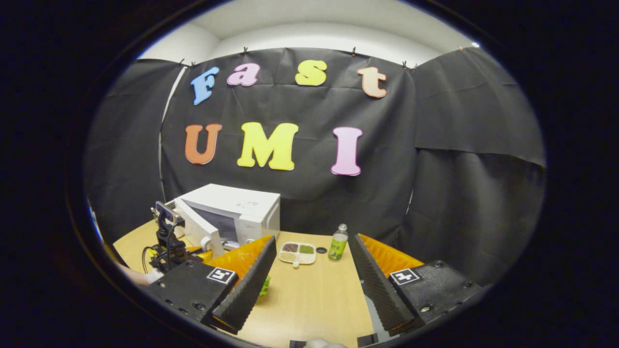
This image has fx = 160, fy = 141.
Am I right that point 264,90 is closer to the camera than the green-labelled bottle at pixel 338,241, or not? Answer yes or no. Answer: no
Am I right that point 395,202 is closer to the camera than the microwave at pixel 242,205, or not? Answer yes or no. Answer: no
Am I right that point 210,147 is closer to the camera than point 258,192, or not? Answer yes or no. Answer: no
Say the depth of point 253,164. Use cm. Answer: 87.9 cm
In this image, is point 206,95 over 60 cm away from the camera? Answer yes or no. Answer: yes
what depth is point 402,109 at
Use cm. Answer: 75.0 cm
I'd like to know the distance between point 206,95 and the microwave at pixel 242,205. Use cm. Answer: 95.2 cm
